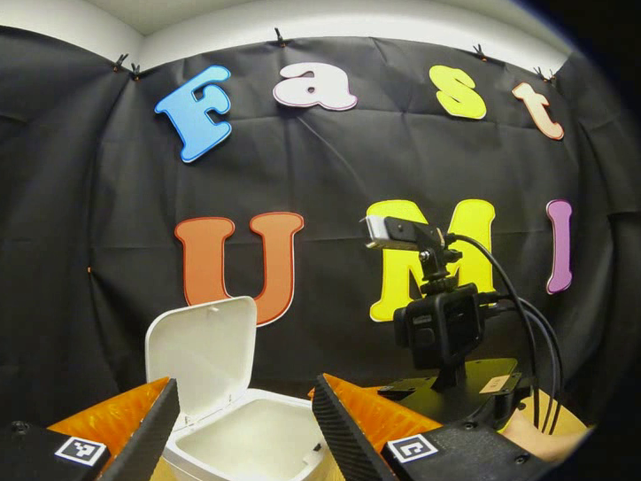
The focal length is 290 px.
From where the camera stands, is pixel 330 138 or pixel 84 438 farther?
pixel 330 138

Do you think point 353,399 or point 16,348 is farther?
point 16,348

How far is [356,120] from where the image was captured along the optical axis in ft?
2.426

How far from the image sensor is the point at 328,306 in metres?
0.646

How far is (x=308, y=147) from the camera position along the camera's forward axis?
71.2 cm

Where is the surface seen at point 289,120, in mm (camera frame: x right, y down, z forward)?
(-66, -377, 722)

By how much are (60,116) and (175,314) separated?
0.849 metres

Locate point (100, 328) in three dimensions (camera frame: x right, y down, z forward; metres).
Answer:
(-0.577, 0.265, 0.554)

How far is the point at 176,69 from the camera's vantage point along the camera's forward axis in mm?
749

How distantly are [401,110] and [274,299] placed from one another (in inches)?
28.71

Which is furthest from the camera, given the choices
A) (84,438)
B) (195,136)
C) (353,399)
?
(195,136)

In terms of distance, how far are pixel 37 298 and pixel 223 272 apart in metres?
0.497

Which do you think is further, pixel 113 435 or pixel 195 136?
pixel 195 136

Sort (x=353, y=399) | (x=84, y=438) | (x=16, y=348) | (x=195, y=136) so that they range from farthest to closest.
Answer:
(x=195, y=136), (x=16, y=348), (x=353, y=399), (x=84, y=438)

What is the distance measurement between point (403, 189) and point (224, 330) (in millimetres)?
587

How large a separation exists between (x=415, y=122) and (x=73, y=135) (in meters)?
1.028

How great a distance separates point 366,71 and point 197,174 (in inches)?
26.87

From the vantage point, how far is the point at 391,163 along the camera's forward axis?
72.7 cm

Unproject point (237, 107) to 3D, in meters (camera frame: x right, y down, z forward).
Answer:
(-0.216, -0.449, 0.724)

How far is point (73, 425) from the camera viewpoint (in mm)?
50

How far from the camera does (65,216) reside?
0.522m

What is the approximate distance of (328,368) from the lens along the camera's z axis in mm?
629

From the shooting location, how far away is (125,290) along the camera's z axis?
0.591 metres
